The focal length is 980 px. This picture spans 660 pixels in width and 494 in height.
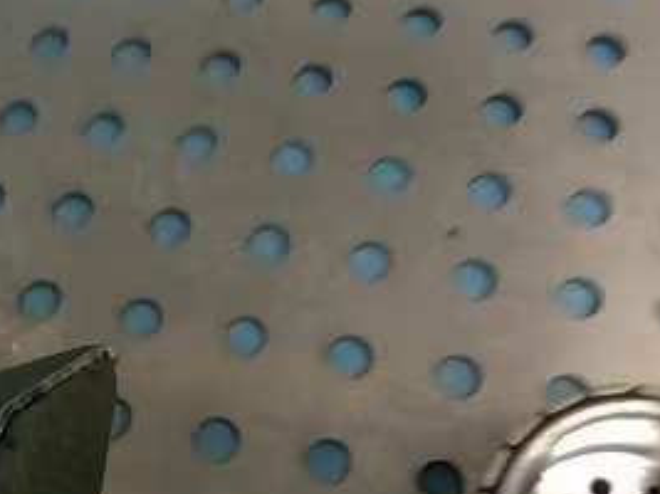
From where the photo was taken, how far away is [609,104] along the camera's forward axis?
16.5 cm

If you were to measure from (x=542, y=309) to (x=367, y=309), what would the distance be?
0.087 ft

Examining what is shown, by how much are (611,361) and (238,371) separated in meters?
0.055

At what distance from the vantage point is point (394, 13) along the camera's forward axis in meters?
0.174

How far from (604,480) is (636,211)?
5.6 cm

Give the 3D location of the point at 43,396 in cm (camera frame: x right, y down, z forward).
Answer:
(-2.5, 1.3, 8.3)

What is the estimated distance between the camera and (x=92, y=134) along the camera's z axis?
16.2 cm

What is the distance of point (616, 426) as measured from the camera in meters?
0.116

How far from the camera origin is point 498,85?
16.7 centimetres

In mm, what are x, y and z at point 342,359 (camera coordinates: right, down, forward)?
(2, 17, 143)

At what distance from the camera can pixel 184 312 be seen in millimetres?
147

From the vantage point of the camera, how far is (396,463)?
13.5cm

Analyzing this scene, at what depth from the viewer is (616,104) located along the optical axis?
0.165 m

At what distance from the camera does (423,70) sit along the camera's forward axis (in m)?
0.168

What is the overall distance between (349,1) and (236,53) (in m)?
0.023

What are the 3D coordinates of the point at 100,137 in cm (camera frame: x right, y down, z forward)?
(-3.8, -1.8, 16.2)

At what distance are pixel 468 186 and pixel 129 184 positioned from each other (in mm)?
55

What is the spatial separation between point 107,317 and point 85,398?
0.055 metres
